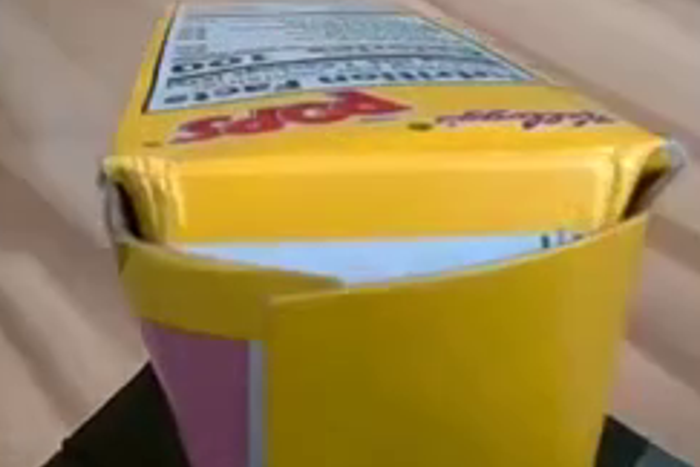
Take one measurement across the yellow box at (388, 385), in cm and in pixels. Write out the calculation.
True size ~ 3.1 cm
Opposite edges: (140, 319), (596, 441)
Apparent size = sqrt((596 - 140)**2 + (441 - 319)**2) = 472 px
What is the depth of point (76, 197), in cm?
58.5
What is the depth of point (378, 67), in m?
0.083
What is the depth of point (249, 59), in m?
0.089
